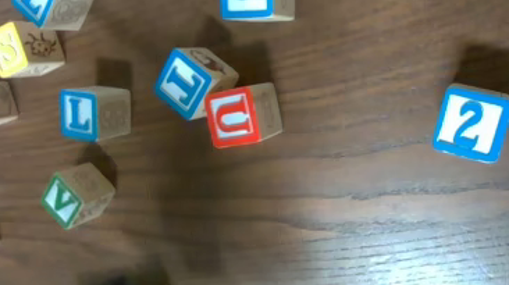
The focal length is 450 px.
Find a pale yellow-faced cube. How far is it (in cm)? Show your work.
Location: (24, 46)
Endpoints: (15, 22), (35, 75)
Span in the image = √((35 − 15)² + (75 − 22)²) = 57 px
True span ≈ 3.6 cm
Distance = focal length × true span ÷ span in the image = 450 × 3.6 ÷ 57 = 28.4 cm
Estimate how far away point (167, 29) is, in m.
0.28
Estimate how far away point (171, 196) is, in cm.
30.7
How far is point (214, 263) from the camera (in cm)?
30.5
